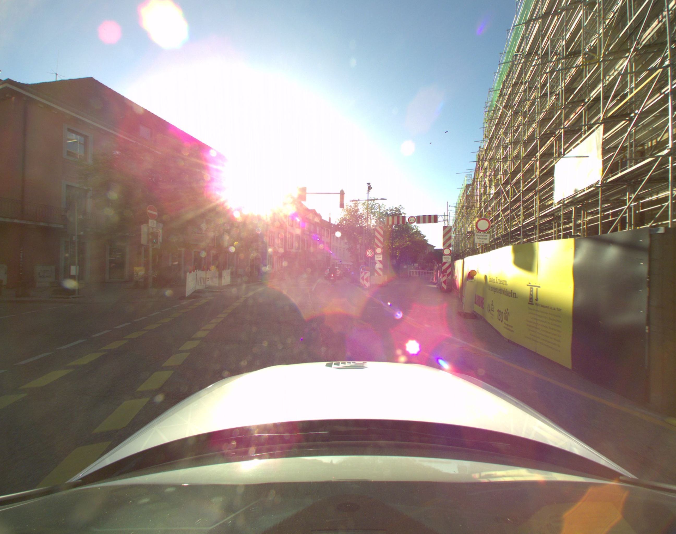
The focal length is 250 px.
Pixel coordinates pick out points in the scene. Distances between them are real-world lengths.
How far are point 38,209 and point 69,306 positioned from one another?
11.3 meters

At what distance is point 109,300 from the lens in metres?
10.5

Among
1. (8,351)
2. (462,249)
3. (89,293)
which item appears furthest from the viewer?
(462,249)

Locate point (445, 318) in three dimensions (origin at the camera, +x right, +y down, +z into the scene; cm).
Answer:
(298, 152, 732)

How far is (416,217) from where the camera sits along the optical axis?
19238 mm

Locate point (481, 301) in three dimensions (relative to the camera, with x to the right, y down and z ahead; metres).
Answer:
(4.38, 1.13, 7.99)

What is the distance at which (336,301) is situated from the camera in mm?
10403

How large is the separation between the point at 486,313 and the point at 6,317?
1382 cm

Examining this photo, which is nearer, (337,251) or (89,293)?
(89,293)

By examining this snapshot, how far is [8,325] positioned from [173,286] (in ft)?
32.4

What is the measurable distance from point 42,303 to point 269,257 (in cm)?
2874

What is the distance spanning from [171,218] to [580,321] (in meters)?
17.4

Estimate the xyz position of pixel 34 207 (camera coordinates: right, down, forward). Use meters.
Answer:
(-18.25, -3.39, 14.97)

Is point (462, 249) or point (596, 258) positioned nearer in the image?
point (596, 258)

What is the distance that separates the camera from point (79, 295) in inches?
427

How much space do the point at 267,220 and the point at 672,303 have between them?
1525 inches

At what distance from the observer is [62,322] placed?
664 cm

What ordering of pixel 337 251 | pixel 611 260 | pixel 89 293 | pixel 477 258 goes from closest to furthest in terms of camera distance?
pixel 611 260
pixel 477 258
pixel 89 293
pixel 337 251

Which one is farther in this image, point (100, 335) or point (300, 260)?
point (300, 260)

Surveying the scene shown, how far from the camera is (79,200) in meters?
17.1

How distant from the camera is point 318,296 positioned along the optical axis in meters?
12.0

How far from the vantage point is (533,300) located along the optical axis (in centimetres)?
453

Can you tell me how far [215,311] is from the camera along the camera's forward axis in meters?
7.95
